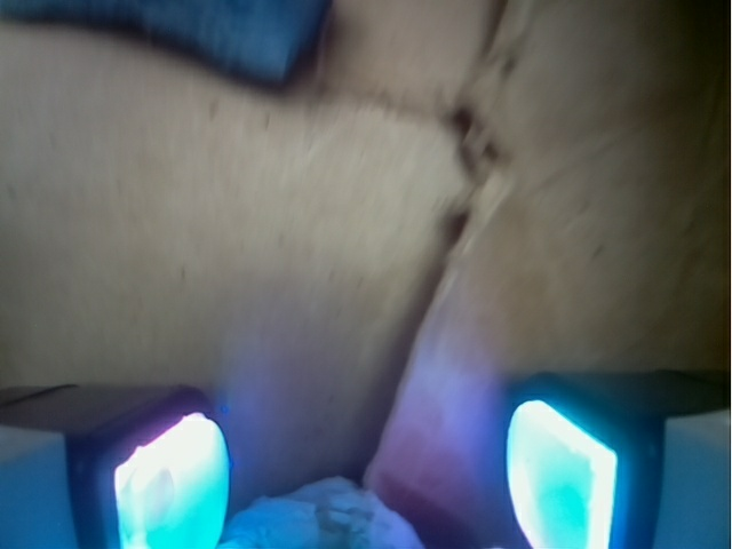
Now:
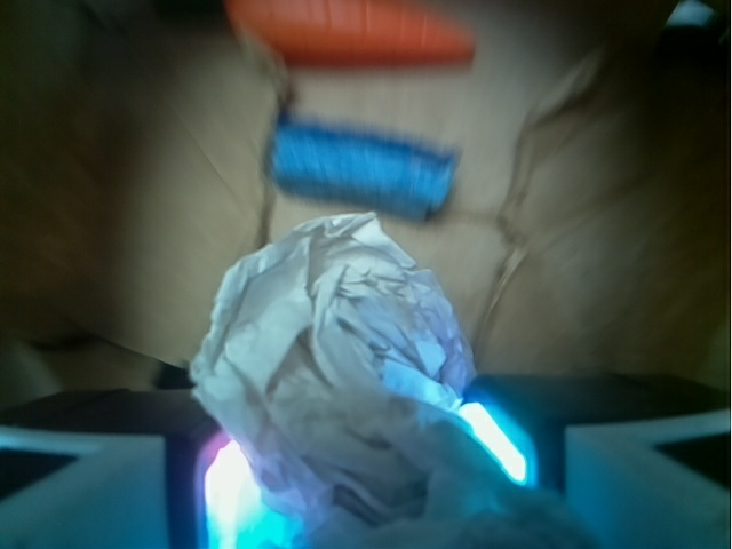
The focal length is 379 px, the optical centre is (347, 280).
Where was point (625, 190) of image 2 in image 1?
[674, 98]
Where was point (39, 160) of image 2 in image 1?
out of view
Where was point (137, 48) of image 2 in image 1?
out of view
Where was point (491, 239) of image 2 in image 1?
[435, 154]
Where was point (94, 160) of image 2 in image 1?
out of view
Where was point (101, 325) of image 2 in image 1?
out of view
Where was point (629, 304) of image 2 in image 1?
[664, 313]
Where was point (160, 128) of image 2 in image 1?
out of view
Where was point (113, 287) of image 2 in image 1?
out of view
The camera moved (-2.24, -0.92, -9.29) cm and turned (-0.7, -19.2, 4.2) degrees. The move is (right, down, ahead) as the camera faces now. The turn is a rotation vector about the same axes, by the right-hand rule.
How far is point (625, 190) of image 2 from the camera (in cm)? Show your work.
Same point in image 1: (674, 98)
Lens distortion: too large to triangulate
Depth ≈ 13.6 cm
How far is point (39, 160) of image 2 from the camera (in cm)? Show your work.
Same point in image 1: out of view, so can't triangulate
Depth ≈ 15.5 cm
